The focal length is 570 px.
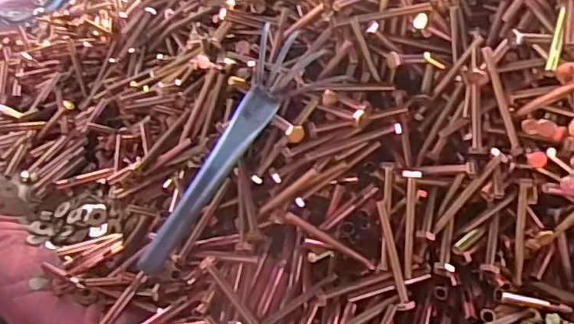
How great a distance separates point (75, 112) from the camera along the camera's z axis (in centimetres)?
82.5

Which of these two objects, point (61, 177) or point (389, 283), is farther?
point (61, 177)

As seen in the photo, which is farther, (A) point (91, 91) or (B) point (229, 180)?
(A) point (91, 91)

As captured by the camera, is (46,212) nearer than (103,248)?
No

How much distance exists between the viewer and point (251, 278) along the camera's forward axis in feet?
1.955

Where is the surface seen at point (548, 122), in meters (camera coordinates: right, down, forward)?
(0.243, -0.038, 0.548)

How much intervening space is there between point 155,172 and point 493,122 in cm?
37.4

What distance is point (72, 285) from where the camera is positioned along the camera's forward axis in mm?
632

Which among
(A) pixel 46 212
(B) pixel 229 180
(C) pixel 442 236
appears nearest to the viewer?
(C) pixel 442 236

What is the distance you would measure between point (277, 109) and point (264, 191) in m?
0.086

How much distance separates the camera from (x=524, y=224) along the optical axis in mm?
570

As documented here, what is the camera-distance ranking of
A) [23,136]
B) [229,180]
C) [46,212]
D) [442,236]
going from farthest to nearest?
[23,136] → [46,212] → [229,180] → [442,236]

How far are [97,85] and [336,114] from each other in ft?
1.422

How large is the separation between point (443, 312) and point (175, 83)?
1.383 feet

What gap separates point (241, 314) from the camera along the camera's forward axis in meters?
0.567

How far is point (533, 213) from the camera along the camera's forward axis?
0.577 meters

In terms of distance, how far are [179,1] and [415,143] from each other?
0.471 meters

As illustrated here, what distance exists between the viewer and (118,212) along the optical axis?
2.273ft

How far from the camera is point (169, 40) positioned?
857 mm

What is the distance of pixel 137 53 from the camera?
84.3cm

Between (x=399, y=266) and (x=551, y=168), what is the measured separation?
16.9 centimetres

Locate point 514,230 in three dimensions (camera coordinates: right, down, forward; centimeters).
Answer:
(22.0, 6.5, 57.9)

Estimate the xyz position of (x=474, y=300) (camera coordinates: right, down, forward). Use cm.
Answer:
(17.8, 13.1, 56.9)
